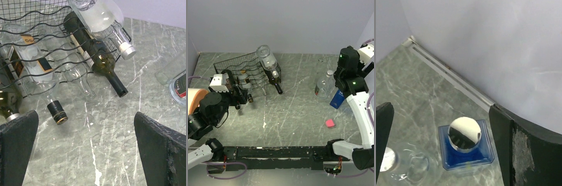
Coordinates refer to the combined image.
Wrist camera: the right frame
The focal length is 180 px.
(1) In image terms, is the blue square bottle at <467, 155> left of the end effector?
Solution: No
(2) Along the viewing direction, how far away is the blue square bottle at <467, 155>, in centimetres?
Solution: 19.9 centimetres
